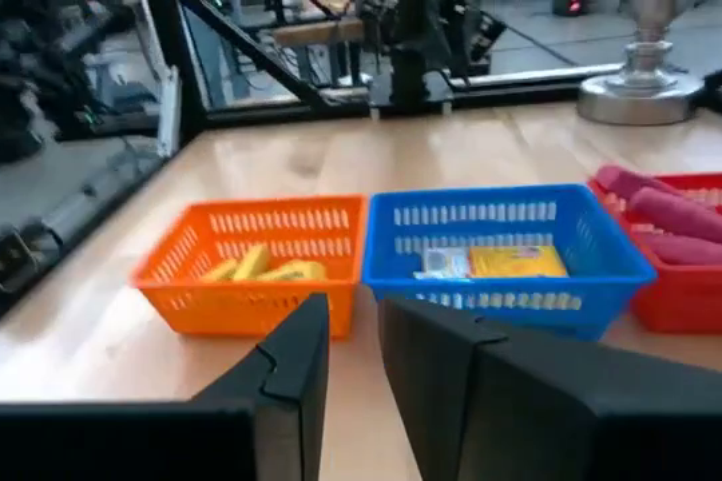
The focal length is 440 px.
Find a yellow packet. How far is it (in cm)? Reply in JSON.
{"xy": [520, 261], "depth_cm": 31.7}
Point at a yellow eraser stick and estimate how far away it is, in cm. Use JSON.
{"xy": [256, 259], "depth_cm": 34.7}
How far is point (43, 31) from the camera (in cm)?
69.8
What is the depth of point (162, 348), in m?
0.309
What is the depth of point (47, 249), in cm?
43.2
